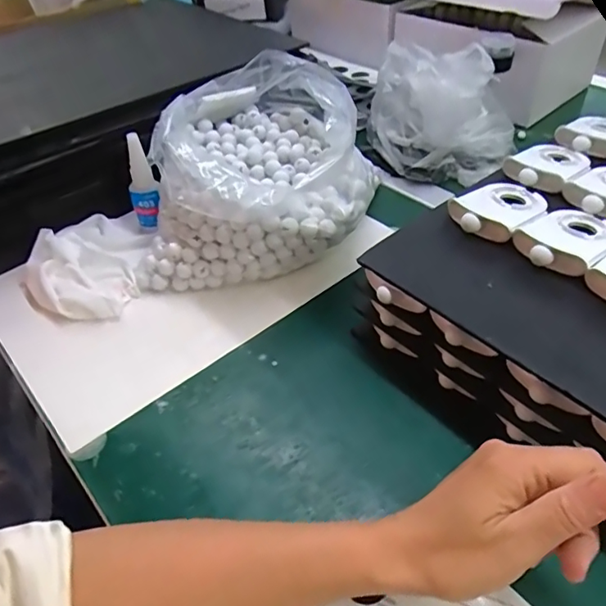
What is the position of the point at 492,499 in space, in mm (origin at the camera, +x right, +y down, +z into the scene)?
(92, 95, 250)

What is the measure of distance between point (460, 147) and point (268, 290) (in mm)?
329

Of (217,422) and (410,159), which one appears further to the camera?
(410,159)

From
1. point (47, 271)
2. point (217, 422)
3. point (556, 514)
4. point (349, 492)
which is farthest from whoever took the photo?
point (47, 271)

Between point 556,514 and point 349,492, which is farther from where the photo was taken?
point 349,492

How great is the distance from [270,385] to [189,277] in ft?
0.471

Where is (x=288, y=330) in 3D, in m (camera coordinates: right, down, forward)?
(-0.013, 0.025, 0.474)

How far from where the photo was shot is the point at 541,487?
0.825 ft

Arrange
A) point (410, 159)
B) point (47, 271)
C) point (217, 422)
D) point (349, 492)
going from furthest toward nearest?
point (410, 159), point (47, 271), point (217, 422), point (349, 492)

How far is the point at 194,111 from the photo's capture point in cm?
56.9

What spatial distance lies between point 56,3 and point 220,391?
808mm

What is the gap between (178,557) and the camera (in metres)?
0.278

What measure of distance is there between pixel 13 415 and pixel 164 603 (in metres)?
0.604

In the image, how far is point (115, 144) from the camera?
559 millimetres

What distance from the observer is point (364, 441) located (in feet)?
1.247

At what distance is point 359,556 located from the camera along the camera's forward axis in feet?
0.869

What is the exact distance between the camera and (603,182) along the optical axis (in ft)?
1.504

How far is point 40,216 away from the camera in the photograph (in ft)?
1.758

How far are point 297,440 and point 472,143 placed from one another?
1.541 feet

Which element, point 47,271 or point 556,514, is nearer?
point 556,514

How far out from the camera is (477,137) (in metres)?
0.664

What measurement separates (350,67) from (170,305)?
23.34 inches

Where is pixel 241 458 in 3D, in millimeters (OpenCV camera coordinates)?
(-45, 113, 376)
